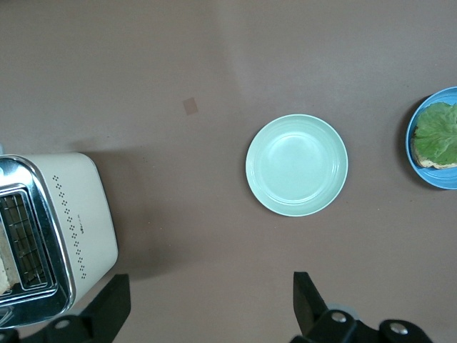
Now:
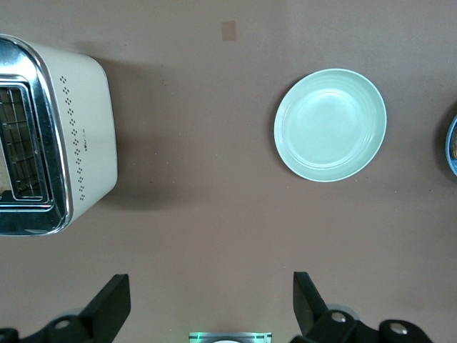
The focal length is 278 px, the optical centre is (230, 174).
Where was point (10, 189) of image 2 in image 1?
[19, 281]
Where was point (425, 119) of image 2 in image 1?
[382, 139]
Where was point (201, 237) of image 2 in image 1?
[206, 293]
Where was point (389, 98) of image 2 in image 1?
[343, 128]
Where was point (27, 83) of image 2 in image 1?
[25, 188]
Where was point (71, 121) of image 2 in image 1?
[66, 210]
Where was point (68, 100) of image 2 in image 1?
[61, 193]
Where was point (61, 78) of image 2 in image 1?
[54, 177]
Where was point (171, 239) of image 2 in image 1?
[178, 301]
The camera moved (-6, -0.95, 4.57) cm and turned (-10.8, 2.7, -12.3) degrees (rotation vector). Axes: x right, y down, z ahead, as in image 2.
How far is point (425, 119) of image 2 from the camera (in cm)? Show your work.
Same point in image 1: (382, 139)
Lens distortion: small
Without the rotation = (382, 139) rotated by (10.8, -2.7, 12.3) degrees = (379, 119)
Shift in x = 379 - 425 = -46 px
Pixels from centre = 379 - 230 = 149 px
Depth = (focal length * move right - pixels from centre * move ahead) / shift = (278 * (-6) - 149 * 4.57) / (-46) = (-1668 - 680.93) / (-46) = -2348.93 / (-46) = 51.1 cm
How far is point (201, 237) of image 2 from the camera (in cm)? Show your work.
Same point in image 1: (206, 293)
Lens distortion: small
Without the rotation = (206, 293) rotated by (10.8, -2.7, 12.3) degrees = (176, 227)
Shift in x = 176 - 201 = -25 px
Pixels from centre = 176 - 230 = -54 px
Depth = (focal length * move right - pixels from centre * move ahead) / shift = (278 * (-6) - (-54) * 4.57) / (-25) = (-1668 - (-246.78)) / (-25) = -1421.22 / (-25) = 56.8 cm
